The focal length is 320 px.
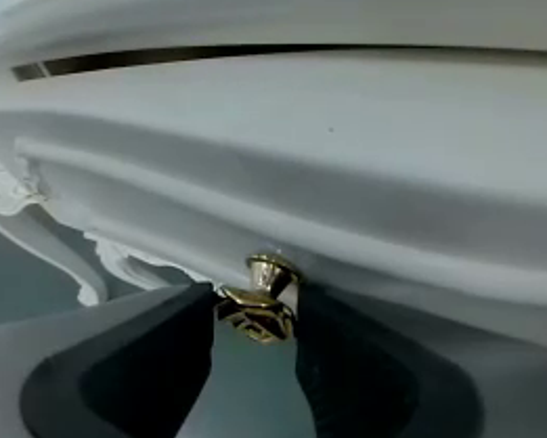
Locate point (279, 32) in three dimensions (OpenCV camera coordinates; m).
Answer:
(0.002, -0.057, 0.086)

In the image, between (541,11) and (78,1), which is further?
(78,1)

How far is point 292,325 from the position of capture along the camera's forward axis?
0.365 ft

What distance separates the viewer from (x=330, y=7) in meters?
0.060

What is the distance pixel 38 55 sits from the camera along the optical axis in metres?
0.114

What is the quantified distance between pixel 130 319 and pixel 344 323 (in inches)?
2.19

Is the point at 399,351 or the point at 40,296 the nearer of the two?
the point at 399,351

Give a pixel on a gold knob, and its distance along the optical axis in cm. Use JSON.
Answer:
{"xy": [258, 300], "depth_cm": 10.9}

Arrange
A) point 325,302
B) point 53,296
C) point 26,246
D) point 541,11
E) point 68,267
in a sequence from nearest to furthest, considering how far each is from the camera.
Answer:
point 541,11 < point 325,302 < point 26,246 < point 68,267 < point 53,296

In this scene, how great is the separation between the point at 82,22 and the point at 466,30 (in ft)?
0.419

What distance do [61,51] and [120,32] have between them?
0.121 feet

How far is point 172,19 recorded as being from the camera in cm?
7.7

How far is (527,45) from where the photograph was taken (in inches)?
2.51

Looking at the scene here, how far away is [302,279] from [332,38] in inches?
3.07

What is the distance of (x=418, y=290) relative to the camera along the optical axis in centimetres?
9.2

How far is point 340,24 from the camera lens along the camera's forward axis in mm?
79

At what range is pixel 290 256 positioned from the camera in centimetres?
10.9

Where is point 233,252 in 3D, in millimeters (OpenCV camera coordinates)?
(-15, 13, 124)
